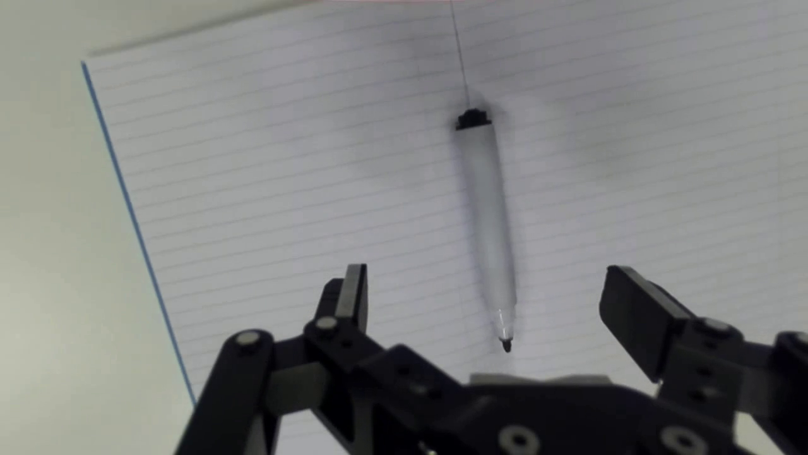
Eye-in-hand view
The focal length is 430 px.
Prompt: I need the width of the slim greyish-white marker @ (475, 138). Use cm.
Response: 1.8 centimetres

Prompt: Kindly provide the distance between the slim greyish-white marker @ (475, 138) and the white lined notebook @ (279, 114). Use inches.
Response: 3.7 inches

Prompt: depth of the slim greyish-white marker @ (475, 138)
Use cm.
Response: 20.8 centimetres

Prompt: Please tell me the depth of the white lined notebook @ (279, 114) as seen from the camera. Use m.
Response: 0.208 metres

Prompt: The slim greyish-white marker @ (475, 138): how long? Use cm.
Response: 12.3 centimetres

